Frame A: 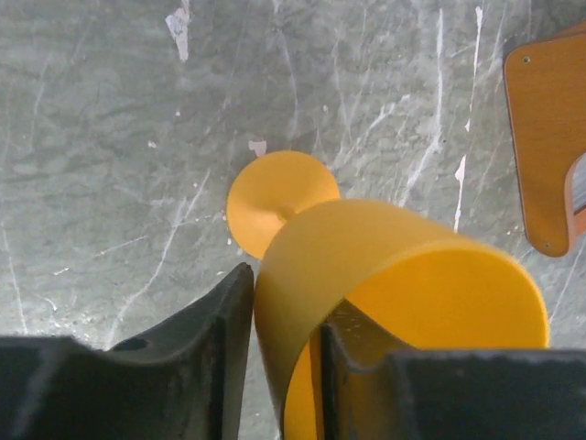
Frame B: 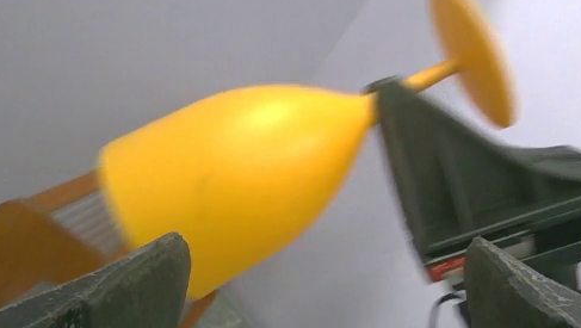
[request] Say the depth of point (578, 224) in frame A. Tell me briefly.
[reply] 371 mm, roughly.
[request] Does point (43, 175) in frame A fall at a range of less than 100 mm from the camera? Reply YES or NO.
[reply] NO
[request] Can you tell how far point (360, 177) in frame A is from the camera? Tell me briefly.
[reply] Looks like 283 mm.
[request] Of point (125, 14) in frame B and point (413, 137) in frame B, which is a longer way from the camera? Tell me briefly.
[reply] Point (125, 14) in frame B is further.
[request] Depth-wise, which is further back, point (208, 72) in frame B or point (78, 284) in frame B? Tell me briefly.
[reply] Farther: point (208, 72) in frame B
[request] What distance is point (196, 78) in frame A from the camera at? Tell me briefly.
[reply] Estimated at 224 mm.
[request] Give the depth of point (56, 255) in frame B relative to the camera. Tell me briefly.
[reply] 445 mm or so.
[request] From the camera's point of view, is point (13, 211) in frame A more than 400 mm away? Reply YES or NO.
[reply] NO
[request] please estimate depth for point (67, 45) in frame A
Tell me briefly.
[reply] The camera is 195 mm from point (67, 45) in frame A.
